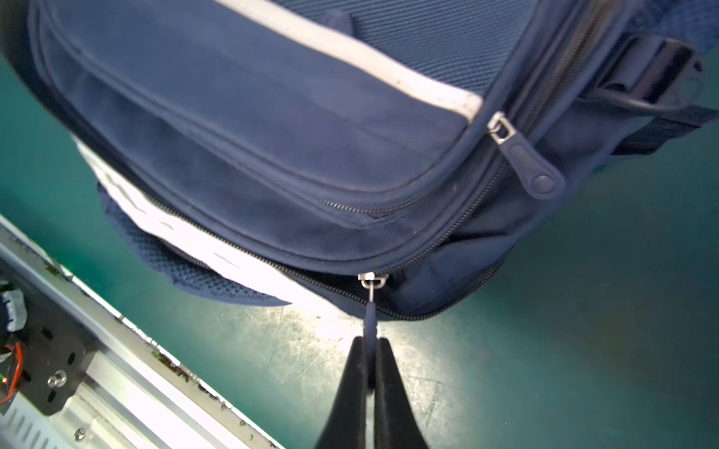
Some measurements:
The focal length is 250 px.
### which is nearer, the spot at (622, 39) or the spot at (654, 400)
spot at (622, 39)

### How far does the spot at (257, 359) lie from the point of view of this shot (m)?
0.213

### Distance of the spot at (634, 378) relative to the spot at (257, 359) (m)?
0.283

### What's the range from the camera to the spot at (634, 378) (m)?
0.177

